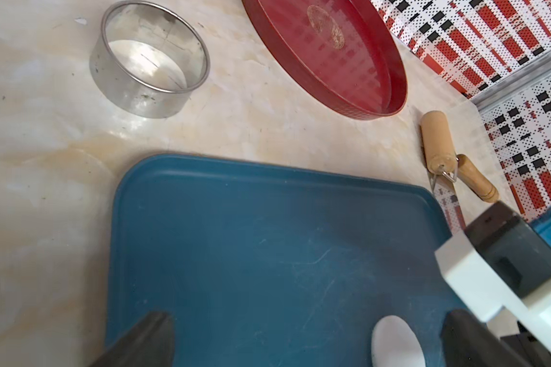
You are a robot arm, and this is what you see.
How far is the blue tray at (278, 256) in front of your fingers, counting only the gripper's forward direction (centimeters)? Approx. 11.5 centimetres
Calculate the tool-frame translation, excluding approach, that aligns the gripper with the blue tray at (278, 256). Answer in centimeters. 1.9 centimetres left; 8.6 centimetres down
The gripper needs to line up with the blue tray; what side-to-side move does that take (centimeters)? 1.9 centimetres left
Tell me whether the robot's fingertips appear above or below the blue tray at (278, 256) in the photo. Below
